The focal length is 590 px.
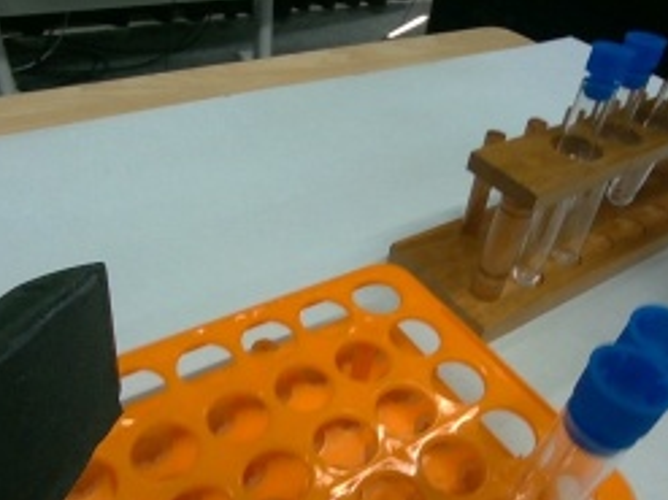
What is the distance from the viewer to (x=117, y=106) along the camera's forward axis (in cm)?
45.2

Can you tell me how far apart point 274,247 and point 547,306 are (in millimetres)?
142

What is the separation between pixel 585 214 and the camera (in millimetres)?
282

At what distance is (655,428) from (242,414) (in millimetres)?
177

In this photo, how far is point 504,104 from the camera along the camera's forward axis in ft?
1.569

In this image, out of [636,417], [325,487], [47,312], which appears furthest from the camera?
[325,487]

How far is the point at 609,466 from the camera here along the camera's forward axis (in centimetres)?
11.9

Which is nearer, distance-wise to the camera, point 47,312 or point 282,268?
point 47,312

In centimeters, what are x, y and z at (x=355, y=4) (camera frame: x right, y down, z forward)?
(9.7, -109.0, 262.8)

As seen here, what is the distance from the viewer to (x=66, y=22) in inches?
80.39

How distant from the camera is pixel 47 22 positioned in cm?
200.6

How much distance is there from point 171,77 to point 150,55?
1664 millimetres

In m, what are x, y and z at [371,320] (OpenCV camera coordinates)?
(0.013, 0.025, 0.206)

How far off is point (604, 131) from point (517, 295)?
0.277 ft

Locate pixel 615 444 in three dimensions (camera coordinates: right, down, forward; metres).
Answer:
(0.054, 0.037, 0.110)

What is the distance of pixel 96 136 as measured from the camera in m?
0.378

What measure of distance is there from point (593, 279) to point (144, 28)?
223.0cm

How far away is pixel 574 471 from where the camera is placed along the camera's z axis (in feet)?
0.402

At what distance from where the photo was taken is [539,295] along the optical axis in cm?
27.9

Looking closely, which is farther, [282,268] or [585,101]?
[282,268]

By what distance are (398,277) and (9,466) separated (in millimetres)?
173

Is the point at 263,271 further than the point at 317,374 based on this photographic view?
Yes

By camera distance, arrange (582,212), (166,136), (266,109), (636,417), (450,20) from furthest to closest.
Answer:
(450,20) → (266,109) → (166,136) → (582,212) → (636,417)
